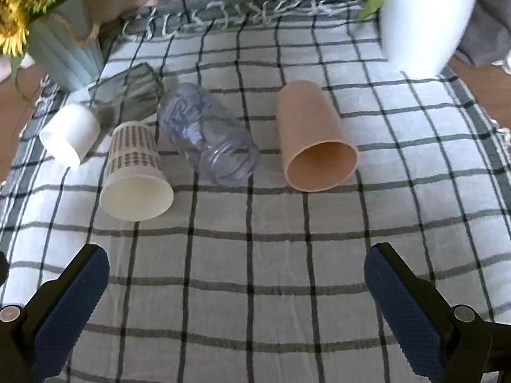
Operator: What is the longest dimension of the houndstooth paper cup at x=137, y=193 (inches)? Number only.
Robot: 4.1
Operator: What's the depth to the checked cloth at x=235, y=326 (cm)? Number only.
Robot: 25.1
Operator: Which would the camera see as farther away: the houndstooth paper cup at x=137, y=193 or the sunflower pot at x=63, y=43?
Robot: sunflower pot
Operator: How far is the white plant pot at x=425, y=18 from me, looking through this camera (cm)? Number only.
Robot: 32.2
